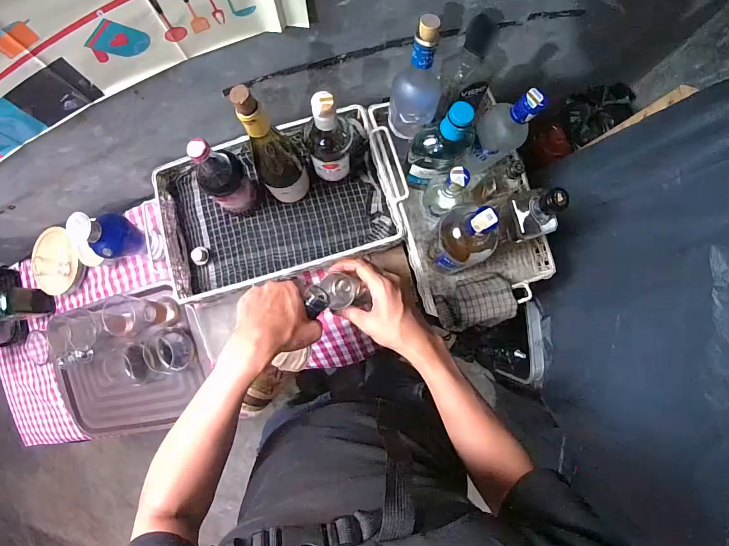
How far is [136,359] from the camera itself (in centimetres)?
71.7

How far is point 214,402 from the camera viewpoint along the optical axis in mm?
387

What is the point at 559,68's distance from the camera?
73.8cm

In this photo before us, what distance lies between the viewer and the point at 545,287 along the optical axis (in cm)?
85.2

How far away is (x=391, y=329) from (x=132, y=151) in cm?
52.1

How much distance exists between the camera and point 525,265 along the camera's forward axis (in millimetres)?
722

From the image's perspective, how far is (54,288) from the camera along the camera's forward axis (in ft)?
2.336

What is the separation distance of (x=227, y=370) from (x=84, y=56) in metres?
0.397

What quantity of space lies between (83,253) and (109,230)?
0.223 metres

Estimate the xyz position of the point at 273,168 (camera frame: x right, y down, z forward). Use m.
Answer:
(-0.148, -0.169, 0.615)

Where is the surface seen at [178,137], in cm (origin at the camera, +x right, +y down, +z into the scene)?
(-31.5, -22.6, 58.7)

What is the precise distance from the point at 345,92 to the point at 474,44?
0.239 meters

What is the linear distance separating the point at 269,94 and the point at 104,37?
11.93 inches

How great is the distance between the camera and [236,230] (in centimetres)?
71.1

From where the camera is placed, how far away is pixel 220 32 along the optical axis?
37.8 centimetres

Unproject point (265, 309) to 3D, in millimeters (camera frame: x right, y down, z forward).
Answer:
(-113, 43, 441)

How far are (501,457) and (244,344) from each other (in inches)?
13.06

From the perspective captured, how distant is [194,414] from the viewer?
0.385 metres
